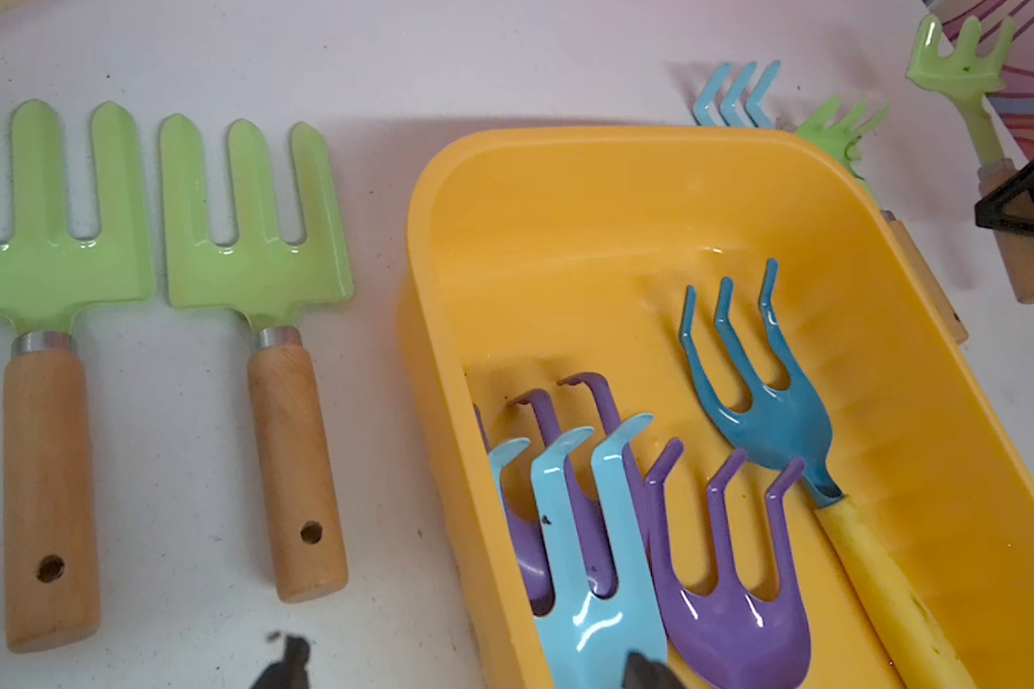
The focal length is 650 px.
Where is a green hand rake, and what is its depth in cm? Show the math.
Pixel: (41, 276)
Edge pixels: (25, 651), (40, 103)
Size in pixels = √((40 − 25)² + (651 − 103)²) = 548 px
Real size ≈ 18.4 cm
Depth = focal length × real size / size in pixels = 650 × 18.4 / 548 = 21.8 cm
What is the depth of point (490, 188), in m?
0.257
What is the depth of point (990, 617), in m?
0.283
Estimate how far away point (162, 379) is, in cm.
22.9
